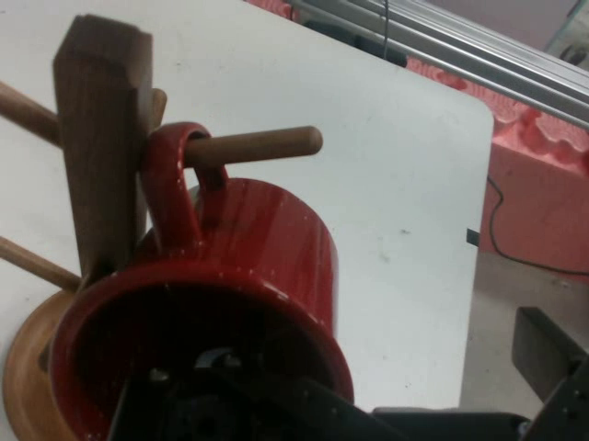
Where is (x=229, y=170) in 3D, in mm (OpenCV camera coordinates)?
(-64, -49, 544)

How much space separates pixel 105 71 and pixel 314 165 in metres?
0.434

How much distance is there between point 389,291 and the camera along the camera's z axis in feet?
1.692

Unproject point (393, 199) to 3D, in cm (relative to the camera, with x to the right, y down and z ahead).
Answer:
(10.2, -2.1, 57.9)

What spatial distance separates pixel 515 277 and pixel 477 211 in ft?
2.688

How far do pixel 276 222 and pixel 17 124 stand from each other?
0.092m

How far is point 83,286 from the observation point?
0.782 feet

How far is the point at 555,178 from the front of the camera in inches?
43.39

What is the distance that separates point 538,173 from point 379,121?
1.978ft

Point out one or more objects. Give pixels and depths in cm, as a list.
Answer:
- square upright post [97, 138]: 16.7 cm
- red mug [268, 249]: 18.6 cm
- round wooden peg [268, 146]: 17.5 cm

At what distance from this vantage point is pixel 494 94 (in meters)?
1.075

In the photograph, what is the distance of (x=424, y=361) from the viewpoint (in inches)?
19.09

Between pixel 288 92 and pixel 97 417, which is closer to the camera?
pixel 97 417

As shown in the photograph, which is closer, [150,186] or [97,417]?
[150,186]

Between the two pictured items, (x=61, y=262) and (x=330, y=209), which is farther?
(x=330, y=209)

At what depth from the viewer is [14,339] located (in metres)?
0.392

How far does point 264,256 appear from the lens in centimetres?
18.1

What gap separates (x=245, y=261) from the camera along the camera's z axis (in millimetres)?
174
